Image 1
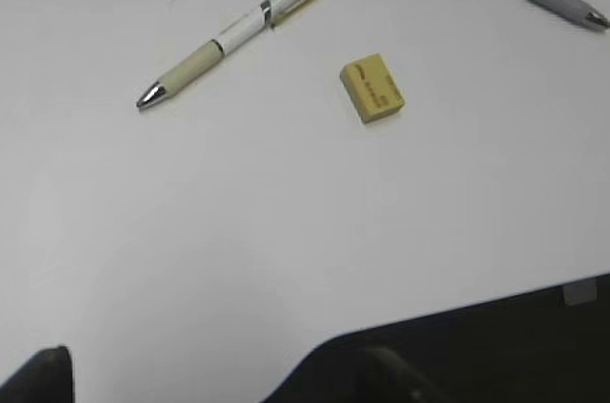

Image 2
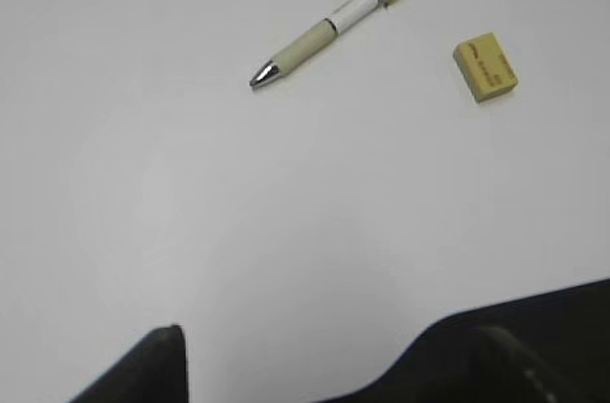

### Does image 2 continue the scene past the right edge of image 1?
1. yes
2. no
2. no

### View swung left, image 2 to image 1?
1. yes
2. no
2. no

